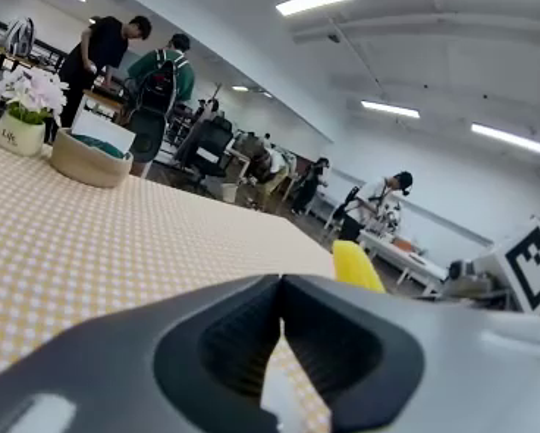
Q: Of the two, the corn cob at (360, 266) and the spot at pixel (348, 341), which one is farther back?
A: The corn cob at (360, 266).
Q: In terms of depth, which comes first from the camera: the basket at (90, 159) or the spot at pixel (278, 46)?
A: The basket at (90, 159).
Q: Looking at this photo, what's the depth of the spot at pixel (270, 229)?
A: 0.905 m.
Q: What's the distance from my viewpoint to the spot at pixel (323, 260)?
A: 0.857 m.
